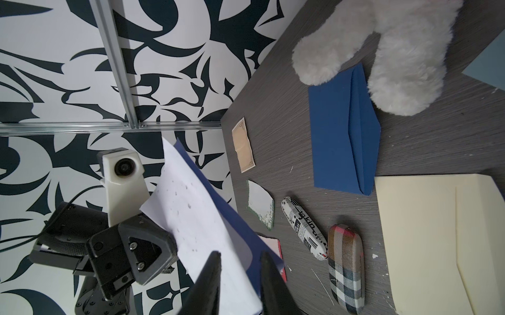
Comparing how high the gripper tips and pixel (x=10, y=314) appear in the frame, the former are higher.
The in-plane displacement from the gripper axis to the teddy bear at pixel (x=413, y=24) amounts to 0.186 meters to the right and 0.125 meters up.
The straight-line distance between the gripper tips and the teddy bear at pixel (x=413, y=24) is 0.284 meters.
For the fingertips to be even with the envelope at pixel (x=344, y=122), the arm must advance 0.276 meters.
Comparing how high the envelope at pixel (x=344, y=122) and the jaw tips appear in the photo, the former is higher.
